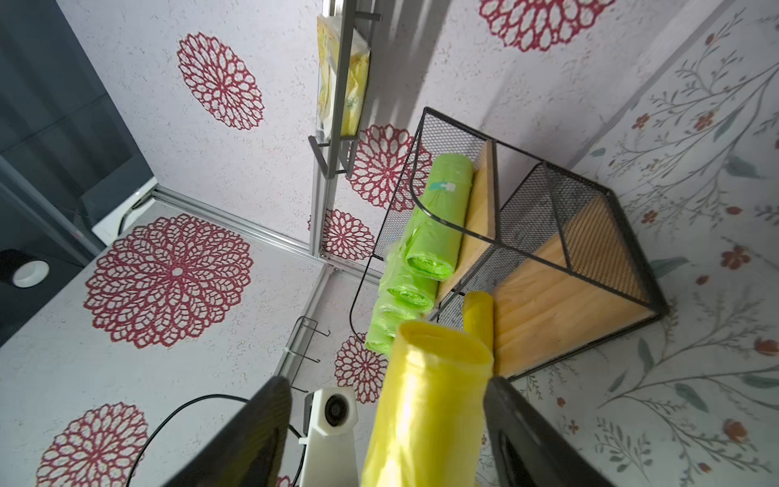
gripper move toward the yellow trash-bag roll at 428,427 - right 0.02 m; down 0.04 m; forward 0.01 m
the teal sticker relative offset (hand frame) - right 0.06 m; up 0.00 m; forward 0.23 m
